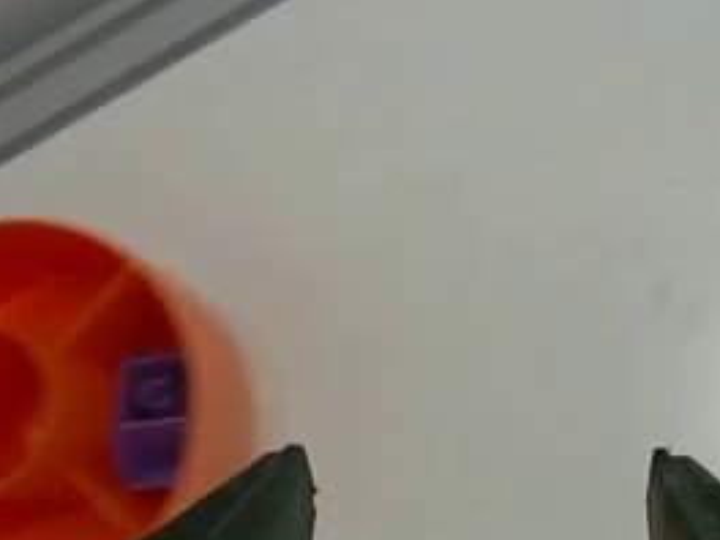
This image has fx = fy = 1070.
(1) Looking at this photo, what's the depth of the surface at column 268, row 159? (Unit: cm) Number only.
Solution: 52
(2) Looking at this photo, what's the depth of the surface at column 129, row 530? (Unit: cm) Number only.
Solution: 40
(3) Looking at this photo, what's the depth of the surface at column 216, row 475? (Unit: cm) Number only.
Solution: 42
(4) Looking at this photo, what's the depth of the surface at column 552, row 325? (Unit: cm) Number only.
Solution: 47
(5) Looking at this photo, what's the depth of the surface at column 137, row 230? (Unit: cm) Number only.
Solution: 52
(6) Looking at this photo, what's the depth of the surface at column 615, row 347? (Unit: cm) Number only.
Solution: 46
